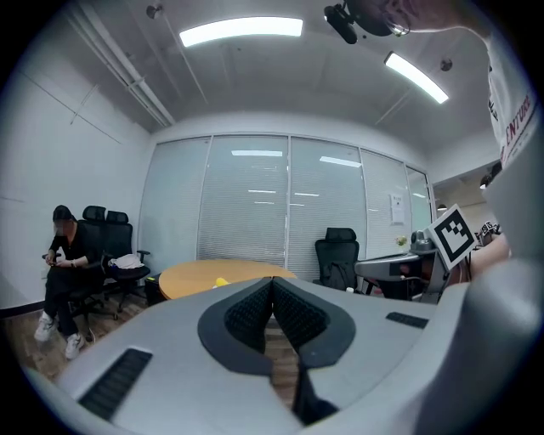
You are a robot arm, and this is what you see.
At what distance from the camera does the corn cob at pixel (220, 281) appear? Answer in centimeters. Roughly is fine. Leave out the unit.
Answer: 65
Is it more than 90 centimeters from the camera to the surface at (359, 149)?
Answer: yes
Tell me how far into the scene the surface at (165, 255) sits, measured from the camera. Answer in centimeters. Roughly is fine. Leave out the unit.
Answer: 141
distance from the surface at (241, 219) to the corn cob at pixel (220, 281)? Answer in centimeters. Roughly is fine. Leave out the unit.
Answer: 90
Compute the norm of the vector from the surface at (210, 200) to the surface at (316, 214). Answer in centimeters. Roughly is fine. Leave out the unit.
Answer: 132
Is the surface at (210, 200) less than 300 centimeters away from where the picture was taken?
Answer: yes
